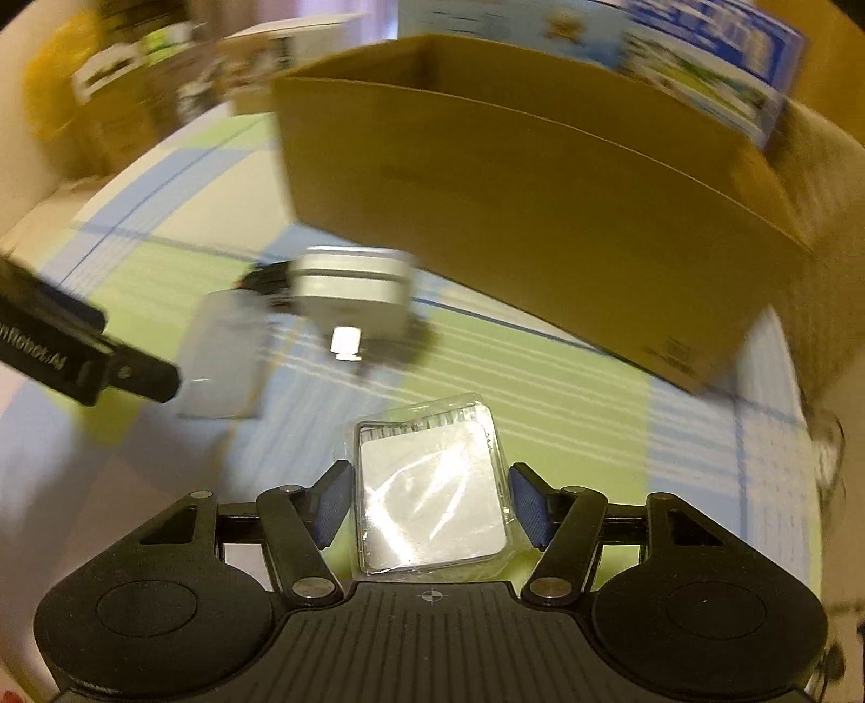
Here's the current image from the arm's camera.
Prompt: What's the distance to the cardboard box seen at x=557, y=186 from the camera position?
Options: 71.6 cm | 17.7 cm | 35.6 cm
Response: 17.7 cm

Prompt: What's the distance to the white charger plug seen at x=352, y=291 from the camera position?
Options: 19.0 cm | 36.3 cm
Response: 19.0 cm

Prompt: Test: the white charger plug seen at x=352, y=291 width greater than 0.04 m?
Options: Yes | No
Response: Yes

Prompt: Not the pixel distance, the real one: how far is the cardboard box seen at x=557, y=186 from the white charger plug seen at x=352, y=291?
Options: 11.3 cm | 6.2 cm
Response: 11.3 cm

